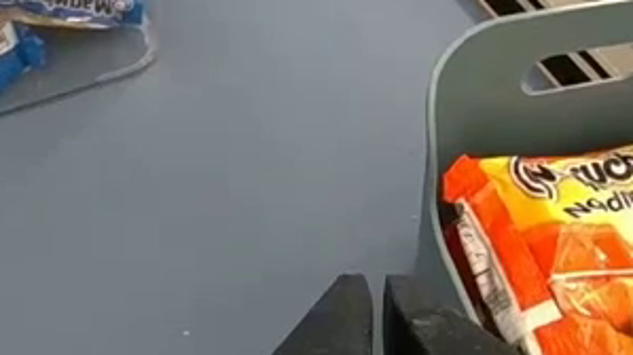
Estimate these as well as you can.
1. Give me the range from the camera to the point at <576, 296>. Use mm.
237 millimetres
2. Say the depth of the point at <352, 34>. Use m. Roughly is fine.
0.42 metres
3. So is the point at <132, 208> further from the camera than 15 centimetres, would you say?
Yep
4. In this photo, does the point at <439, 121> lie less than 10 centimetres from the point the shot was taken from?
Nope
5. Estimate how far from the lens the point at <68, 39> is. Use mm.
385 millimetres
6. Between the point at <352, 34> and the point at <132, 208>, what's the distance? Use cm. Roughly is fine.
17 centimetres
